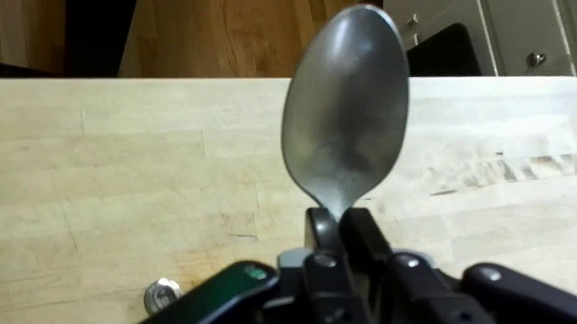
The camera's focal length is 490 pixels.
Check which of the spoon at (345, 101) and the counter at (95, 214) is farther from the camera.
the counter
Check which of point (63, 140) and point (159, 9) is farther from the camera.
point (159, 9)
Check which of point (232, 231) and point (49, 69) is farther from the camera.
point (49, 69)
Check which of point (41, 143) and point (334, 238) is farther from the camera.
point (41, 143)
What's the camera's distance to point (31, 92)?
~13.6 inches
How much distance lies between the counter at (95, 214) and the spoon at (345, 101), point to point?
~9.5 inches
